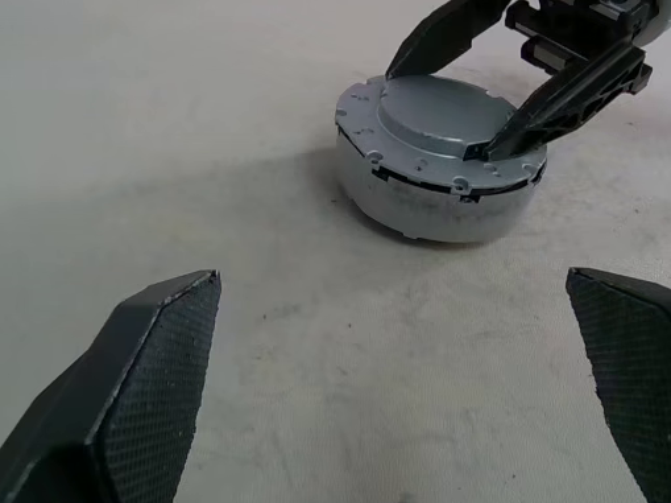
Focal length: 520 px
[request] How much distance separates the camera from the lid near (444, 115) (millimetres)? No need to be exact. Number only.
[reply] 219
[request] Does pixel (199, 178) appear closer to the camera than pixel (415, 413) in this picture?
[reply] No.
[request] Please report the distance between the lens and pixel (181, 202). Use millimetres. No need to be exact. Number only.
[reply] 242
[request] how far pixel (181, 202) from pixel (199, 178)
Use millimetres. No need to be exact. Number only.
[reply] 19
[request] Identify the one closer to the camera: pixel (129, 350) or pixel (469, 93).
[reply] pixel (129, 350)
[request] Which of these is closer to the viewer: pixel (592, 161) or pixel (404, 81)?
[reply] pixel (404, 81)
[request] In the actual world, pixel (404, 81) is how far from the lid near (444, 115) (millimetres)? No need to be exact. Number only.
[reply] 33
